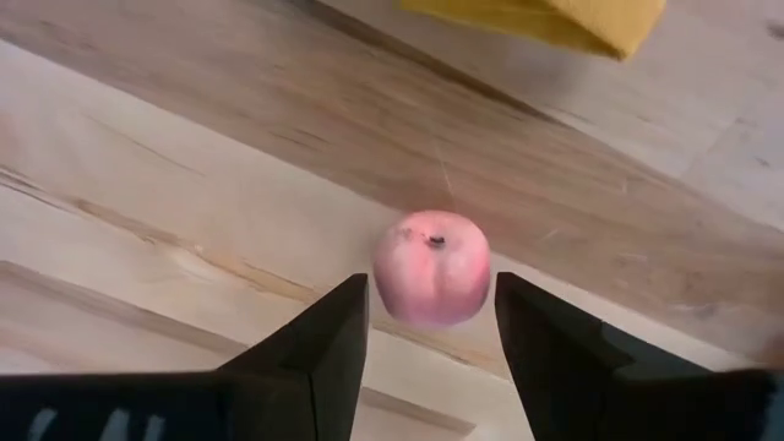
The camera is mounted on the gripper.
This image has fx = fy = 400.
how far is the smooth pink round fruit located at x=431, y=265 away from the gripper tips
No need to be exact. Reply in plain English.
Around 0.02 metres to the smooth pink round fruit located at x=431, y=265.
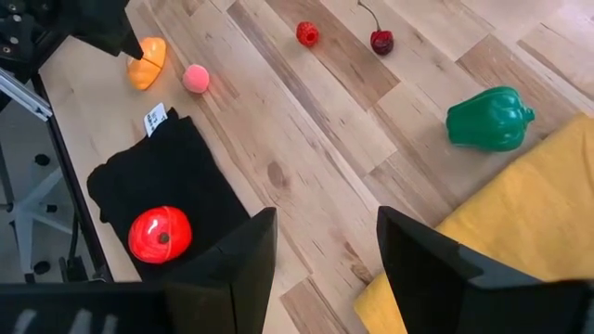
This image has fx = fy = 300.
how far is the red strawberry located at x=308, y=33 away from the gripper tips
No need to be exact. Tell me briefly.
Around 0.26 metres to the red strawberry located at x=308, y=33.
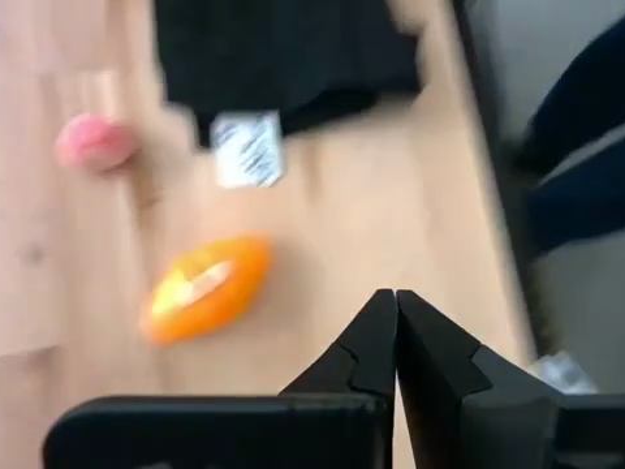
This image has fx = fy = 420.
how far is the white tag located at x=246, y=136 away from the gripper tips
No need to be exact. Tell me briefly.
Around 0.19 metres to the white tag located at x=246, y=136.
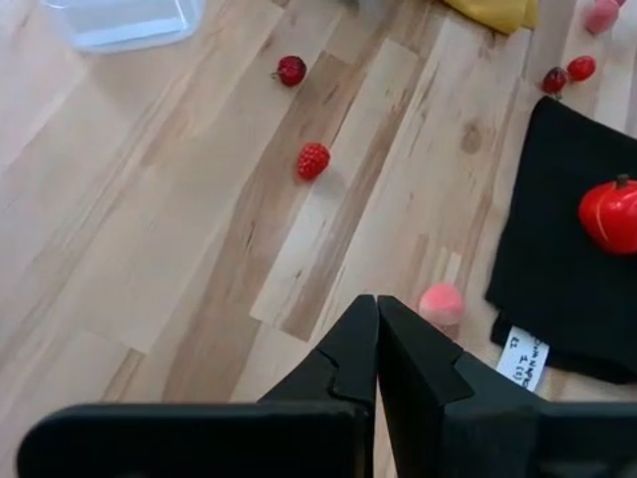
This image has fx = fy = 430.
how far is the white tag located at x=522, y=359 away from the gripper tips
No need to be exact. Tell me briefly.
Around 0.26 metres to the white tag located at x=522, y=359.
